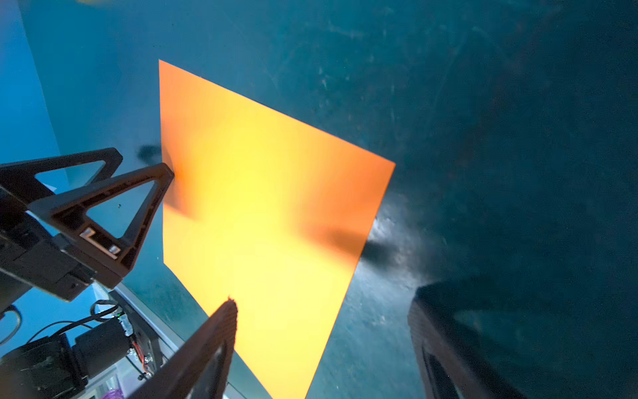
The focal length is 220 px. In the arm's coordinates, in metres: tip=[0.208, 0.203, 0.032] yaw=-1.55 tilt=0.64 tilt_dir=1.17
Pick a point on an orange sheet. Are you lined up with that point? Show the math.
Orange sheet: at (275, 194)
Spot straight below the gripper: (345, 281)
Offset right in the picture ≈ -0.046 m
Offset up in the picture ≈ 0.037 m
Picture right, in the arm's axes = (cos(yaw), sin(yaw)) = (cos(-1.55), sin(-1.55)) = (0.021, -1.000)
Picture up, in the arm's axes = (-sin(yaw), cos(yaw)) = (1.000, 0.021)
Move = offset right × picture right + offset up × picture up = -0.046 × (0.021, -1.000) + 0.037 × (1.000, 0.021) = (0.036, 0.047) m
Target = tip + move = (0.208, 0.203) + (0.036, 0.047) = (0.244, 0.250) m
Distance to move = √(0.036² + 0.047²) = 0.059 m
Lined up (within 0.02 m)? 0.059 ≥ 0.02, so no
